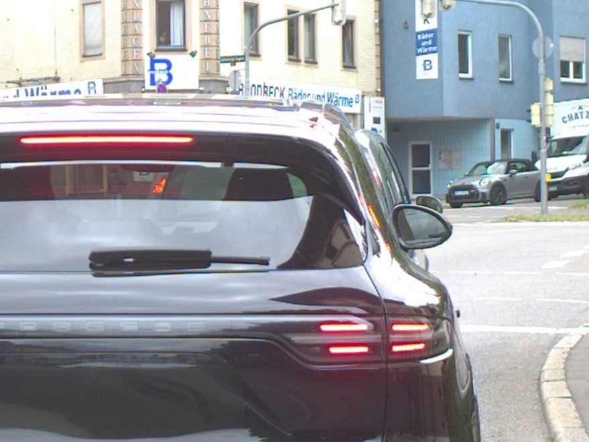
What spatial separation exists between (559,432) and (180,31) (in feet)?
206

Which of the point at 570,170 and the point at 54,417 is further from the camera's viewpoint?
the point at 570,170

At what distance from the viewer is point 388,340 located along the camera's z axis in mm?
5673

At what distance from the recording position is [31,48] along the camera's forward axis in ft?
241

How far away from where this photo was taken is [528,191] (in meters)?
71.3

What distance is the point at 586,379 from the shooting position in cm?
1395

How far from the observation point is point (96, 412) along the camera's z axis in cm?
563

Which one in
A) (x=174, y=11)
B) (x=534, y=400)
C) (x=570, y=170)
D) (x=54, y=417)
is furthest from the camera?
(x=570, y=170)

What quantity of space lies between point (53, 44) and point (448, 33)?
14.1 m

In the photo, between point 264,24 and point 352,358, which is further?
point 264,24

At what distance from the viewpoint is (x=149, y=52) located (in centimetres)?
6869

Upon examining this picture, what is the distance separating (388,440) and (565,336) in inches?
491

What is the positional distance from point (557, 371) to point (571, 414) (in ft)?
9.67

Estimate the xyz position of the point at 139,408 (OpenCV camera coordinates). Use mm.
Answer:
(-372, 447, 5513)

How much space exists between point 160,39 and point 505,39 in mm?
15915

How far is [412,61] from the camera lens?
7888 cm

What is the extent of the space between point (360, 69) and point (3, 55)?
1182 centimetres

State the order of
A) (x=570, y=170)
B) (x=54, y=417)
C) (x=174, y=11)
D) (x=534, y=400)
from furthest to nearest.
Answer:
(x=570, y=170), (x=174, y=11), (x=534, y=400), (x=54, y=417)

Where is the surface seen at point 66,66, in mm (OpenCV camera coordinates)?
(-7151, -4834, 71981)

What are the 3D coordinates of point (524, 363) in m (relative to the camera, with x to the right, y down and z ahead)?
(1.55, 0.96, 15.74)

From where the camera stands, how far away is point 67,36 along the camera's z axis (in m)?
71.9

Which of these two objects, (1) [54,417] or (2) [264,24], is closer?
(1) [54,417]

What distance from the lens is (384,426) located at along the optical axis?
5.60m
